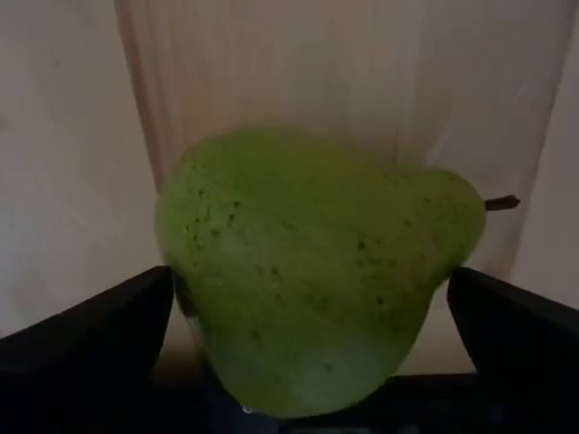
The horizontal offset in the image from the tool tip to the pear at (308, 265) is 0.4 cm left.
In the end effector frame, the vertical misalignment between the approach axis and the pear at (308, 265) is 1.7 cm up.
